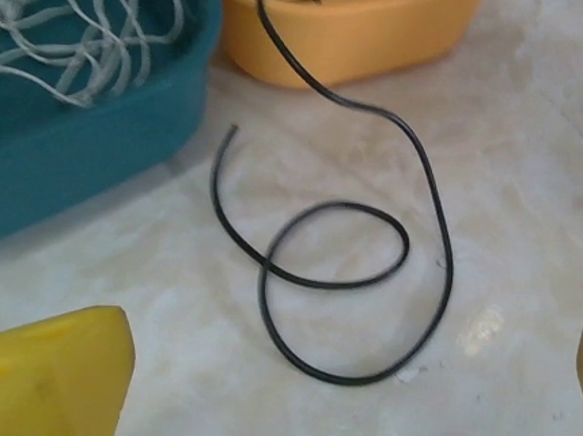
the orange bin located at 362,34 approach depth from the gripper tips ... 17.1 centimeters
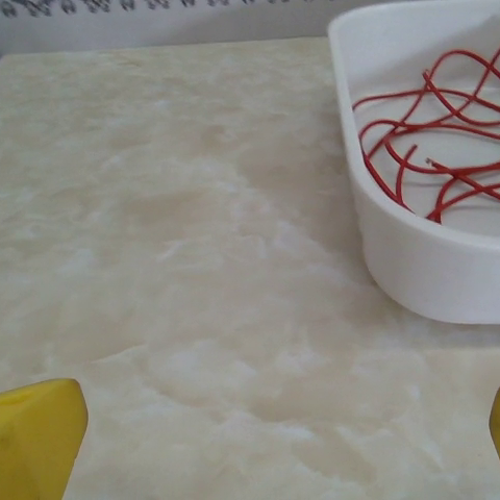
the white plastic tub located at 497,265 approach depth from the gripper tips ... 5.0 centimeters
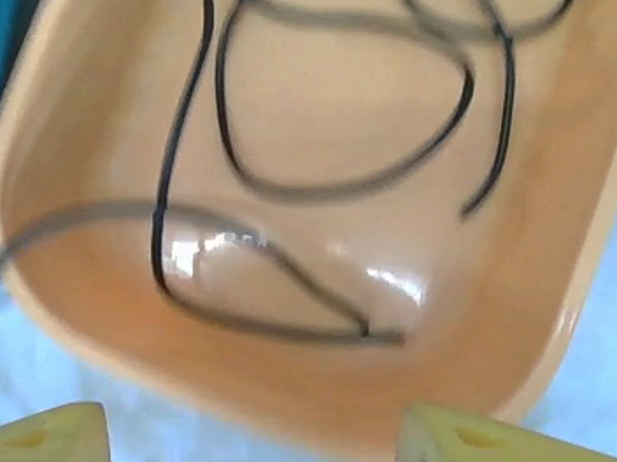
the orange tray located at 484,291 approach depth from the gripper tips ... 12.6 centimeters
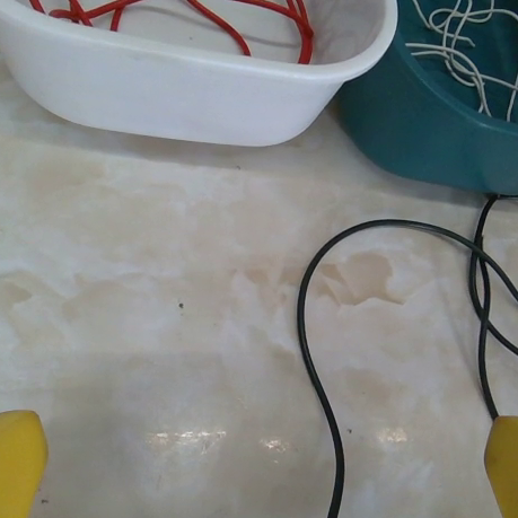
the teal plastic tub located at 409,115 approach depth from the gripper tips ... 13.3 centimeters
